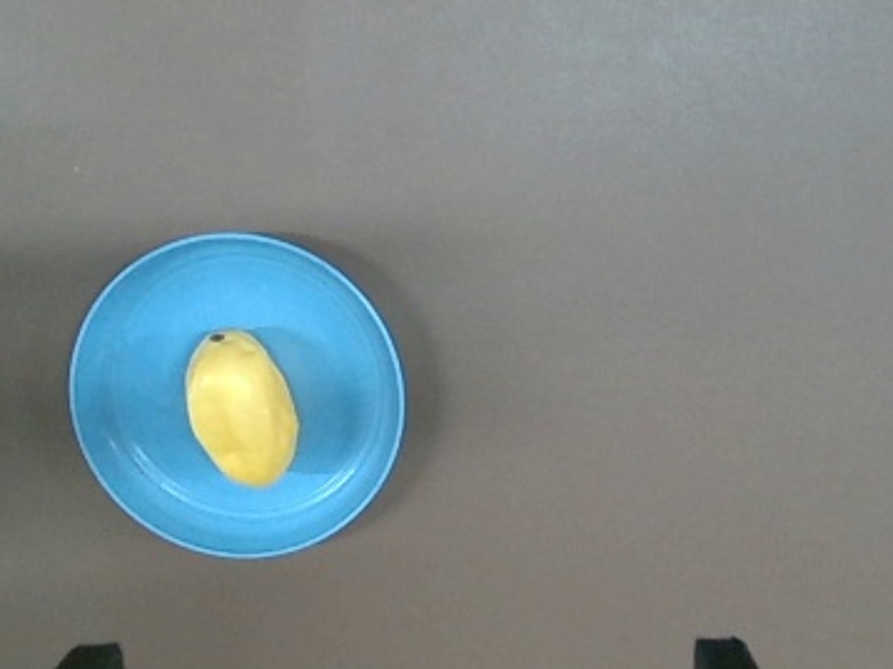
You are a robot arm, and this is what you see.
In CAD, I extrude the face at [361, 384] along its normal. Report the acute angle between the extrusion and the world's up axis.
16 deg.
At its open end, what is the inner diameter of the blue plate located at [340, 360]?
185 millimeters.
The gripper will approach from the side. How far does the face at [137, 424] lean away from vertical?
82 deg.
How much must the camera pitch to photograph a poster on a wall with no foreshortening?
78 deg.
